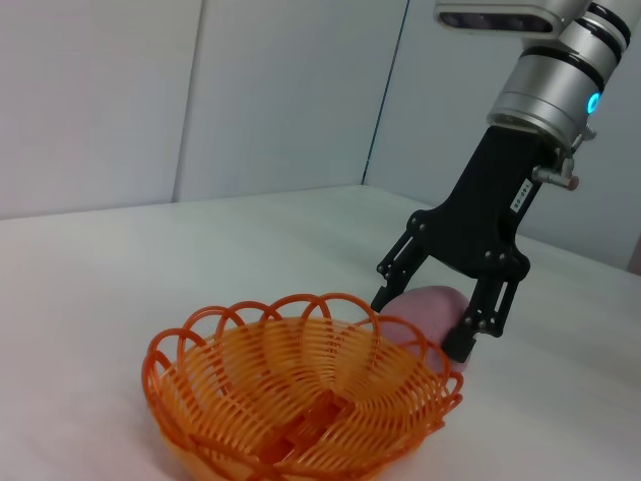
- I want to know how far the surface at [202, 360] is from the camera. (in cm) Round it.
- Approximately 28 cm.
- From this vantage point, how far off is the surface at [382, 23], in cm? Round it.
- Estimated at 79 cm.
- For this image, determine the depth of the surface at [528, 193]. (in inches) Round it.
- 14 in, roughly.
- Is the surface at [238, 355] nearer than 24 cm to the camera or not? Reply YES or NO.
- NO
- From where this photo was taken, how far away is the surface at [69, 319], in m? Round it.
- The camera is 0.35 m from the surface at [69, 319].
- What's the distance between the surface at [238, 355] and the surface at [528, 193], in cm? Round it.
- About 19 cm.
